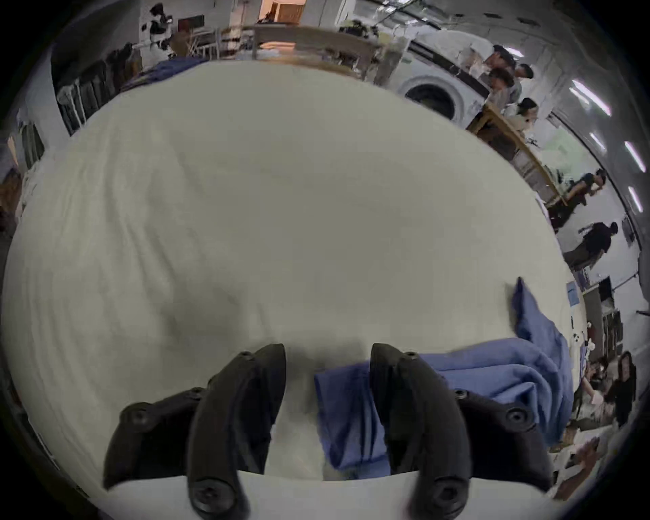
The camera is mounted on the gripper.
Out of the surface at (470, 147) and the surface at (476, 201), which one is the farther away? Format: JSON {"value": "surface at (470, 147)"}
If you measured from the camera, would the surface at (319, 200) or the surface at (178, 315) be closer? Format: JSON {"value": "surface at (178, 315)"}
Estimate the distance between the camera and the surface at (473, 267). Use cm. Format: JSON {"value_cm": 17.1}
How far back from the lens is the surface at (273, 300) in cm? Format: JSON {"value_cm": 11.4}
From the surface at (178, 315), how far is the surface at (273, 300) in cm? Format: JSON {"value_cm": 6.4}
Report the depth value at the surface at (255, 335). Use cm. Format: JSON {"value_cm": 10.4}
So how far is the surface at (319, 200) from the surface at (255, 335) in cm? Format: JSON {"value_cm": 11.2}
